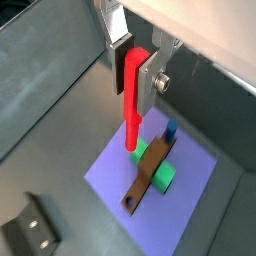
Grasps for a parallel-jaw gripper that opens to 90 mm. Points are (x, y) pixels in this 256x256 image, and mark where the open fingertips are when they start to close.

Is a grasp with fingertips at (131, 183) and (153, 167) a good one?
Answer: No

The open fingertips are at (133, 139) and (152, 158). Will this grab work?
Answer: No

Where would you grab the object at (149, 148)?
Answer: [[133, 164], [153, 186]]

